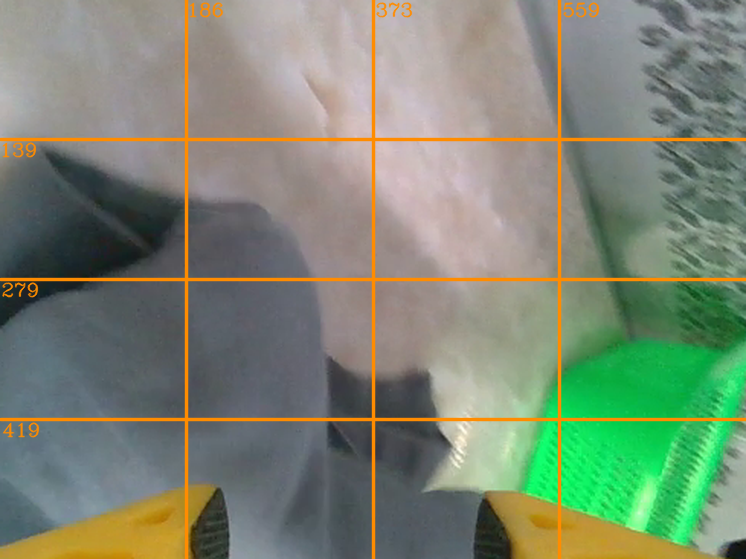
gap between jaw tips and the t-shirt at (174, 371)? 0.091 meters
